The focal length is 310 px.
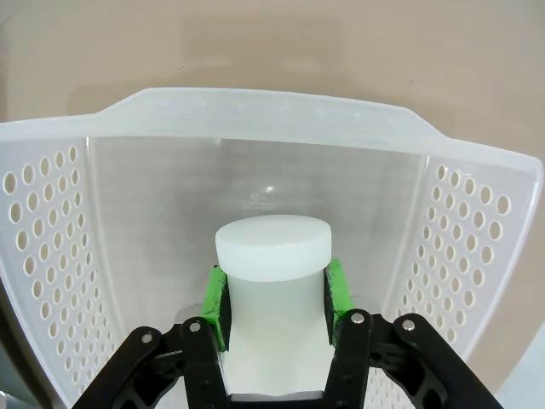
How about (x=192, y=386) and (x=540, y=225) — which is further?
(x=540, y=225)

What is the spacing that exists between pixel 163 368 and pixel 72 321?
7.7 cm

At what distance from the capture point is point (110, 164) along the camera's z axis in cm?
14.4

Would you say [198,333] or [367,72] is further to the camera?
[367,72]

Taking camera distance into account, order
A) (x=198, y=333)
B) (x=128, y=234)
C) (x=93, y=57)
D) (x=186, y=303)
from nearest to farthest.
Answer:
(x=198, y=333)
(x=93, y=57)
(x=128, y=234)
(x=186, y=303)

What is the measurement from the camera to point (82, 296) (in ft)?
0.466

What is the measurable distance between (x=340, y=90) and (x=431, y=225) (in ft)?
0.296

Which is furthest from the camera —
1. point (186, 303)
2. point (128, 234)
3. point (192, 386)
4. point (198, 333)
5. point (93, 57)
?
point (186, 303)

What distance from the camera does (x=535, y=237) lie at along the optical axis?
19.4 centimetres

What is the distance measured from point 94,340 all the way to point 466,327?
0.678 ft

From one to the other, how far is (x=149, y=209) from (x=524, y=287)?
12.60 inches

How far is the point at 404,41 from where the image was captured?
0.134 meters

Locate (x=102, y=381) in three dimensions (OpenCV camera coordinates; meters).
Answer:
(-0.052, 0.052, 0.074)

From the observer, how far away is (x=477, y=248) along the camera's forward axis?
0.123 meters

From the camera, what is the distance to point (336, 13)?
0.417 feet

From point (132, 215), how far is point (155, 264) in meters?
0.033

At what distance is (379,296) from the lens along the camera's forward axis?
194 mm

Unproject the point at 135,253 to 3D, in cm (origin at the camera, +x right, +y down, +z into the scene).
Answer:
(-7.9, 2.4, 16.5)

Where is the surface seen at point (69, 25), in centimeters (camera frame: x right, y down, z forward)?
(-10.7, -9.8, 11.4)

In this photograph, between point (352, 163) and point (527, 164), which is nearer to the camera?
point (527, 164)

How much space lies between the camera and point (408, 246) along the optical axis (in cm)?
17.9

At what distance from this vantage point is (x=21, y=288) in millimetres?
93

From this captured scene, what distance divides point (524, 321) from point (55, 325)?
404 millimetres
